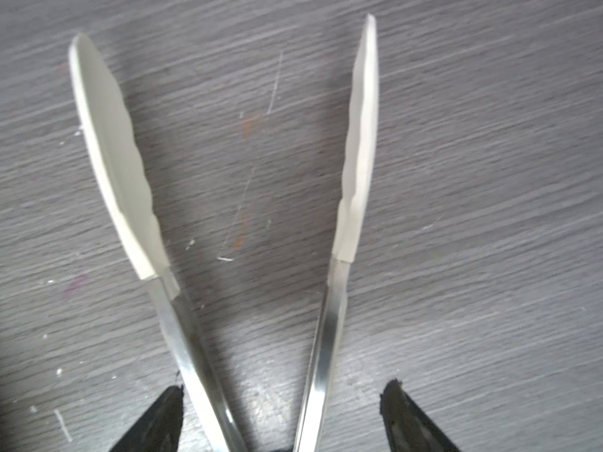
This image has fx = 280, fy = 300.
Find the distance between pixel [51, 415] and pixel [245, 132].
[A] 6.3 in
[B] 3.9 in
A
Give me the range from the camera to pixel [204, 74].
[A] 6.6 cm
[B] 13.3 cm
B
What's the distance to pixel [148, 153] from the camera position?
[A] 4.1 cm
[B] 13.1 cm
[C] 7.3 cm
B
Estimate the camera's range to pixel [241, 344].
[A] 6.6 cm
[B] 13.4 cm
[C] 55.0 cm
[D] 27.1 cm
B
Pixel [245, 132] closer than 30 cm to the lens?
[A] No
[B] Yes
B
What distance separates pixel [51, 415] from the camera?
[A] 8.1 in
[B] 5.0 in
B
